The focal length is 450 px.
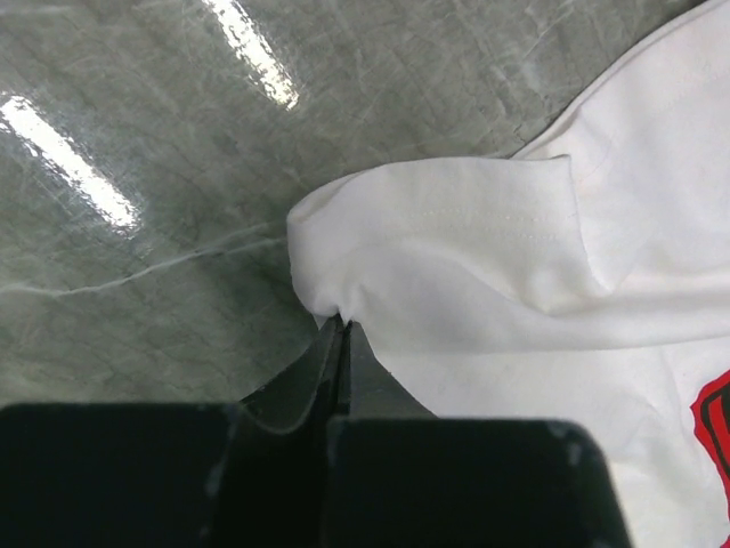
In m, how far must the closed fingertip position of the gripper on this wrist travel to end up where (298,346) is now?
0.02

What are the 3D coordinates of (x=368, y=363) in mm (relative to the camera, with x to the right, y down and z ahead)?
(1, 20, 103)

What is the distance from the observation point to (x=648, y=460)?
0.23m

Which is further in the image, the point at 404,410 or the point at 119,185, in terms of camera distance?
the point at 119,185

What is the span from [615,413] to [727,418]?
91mm

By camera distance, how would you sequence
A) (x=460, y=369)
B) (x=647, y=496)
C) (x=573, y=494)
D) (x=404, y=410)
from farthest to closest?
(x=647, y=496)
(x=460, y=369)
(x=404, y=410)
(x=573, y=494)

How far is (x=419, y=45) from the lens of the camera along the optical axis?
135 millimetres

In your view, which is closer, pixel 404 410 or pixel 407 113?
pixel 404 410

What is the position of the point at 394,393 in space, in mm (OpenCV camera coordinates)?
(6, 23, 87)

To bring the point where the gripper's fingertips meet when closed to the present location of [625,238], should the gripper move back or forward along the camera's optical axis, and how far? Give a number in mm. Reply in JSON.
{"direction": "forward", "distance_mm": 31}

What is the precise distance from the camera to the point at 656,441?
225 millimetres

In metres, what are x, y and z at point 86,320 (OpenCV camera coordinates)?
(-0.082, 0.013, 0.131)

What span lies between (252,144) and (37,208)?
2.37 inches

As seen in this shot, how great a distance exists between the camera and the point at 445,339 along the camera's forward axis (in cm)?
17.0

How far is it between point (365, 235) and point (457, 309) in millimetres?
45

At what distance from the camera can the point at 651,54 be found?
0.16m

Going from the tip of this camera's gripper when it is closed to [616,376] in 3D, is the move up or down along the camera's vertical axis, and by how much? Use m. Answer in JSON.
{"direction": "down", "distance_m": 0.028}

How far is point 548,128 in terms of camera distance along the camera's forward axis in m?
0.16

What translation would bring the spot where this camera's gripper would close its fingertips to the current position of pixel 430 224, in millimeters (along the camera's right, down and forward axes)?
(29, -36, 6)

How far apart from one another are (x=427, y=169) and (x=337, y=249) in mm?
40

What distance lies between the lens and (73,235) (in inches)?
4.86

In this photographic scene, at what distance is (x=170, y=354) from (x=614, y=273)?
17.2 cm

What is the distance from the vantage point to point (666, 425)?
222mm

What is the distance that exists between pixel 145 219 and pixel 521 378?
15.5 cm

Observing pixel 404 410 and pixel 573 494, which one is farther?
pixel 404 410

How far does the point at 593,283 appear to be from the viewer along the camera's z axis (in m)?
0.18

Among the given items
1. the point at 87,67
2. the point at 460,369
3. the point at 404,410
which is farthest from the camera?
the point at 460,369
